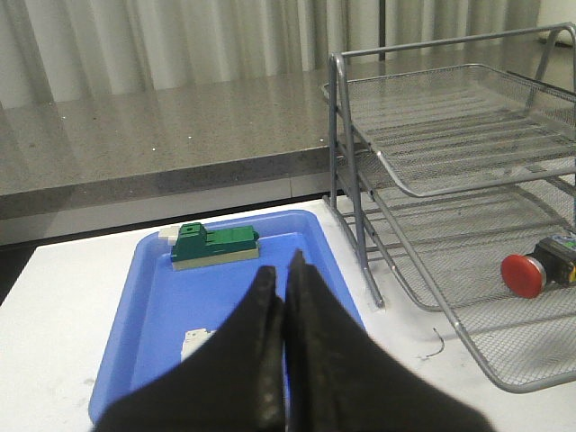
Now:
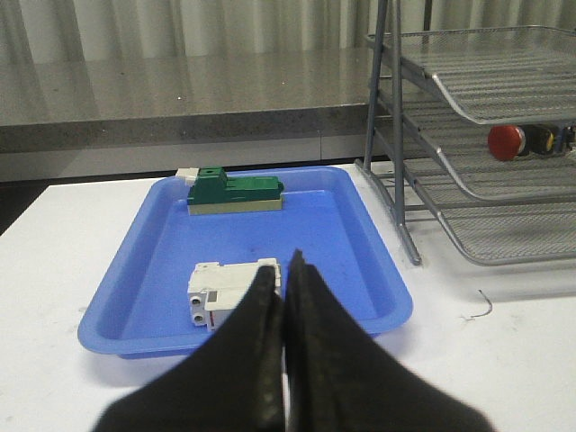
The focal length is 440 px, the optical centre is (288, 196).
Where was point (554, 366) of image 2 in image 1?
[494, 399]
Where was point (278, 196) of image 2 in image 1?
[255, 245]
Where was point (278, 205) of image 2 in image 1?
[255, 253]
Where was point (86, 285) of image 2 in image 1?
[87, 355]
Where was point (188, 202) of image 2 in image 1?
[172, 259]
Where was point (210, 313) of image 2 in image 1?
hidden
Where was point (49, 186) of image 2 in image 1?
[37, 248]
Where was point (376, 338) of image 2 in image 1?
hidden
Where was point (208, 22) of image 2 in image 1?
[173, 55]
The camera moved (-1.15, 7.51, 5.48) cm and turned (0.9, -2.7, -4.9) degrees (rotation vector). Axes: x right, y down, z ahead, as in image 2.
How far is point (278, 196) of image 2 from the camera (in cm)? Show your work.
Match in image 1: (255, 245)
Lens distortion: small
Without the rotation = (255, 245) rotated by (-0.9, 2.7, 4.9) degrees = (271, 250)
Disparity in y = 250 - 196 = 54 px
Pixels from centre = 250 - 196 = 54 px
Depth = (focal length · move down - pixels from centre · move ahead) / disparity = (440 · 7.51 - 54 · 5.48) / 54 = (3304.4 - 295.92) / 54 = 3008.48 / 54 = 55.7 cm
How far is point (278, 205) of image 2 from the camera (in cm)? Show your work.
Match in image 1: (255, 253)
Lens distortion: small
Without the rotation = (255, 253) rotated by (-0.9, 2.7, 4.9) degrees = (271, 258)
Disparity in y = 258 - 205 = 53 px
Pixels from centre = 258 - 196 = 62 px
Depth = (focal length · move down - pixels from centre · move ahead) / disparity = (440 · 7.51 - 62 · 5.48) / 53 = (3304.4 - 339.76) / 53 = 2964.64 / 53 = 55.9 cm
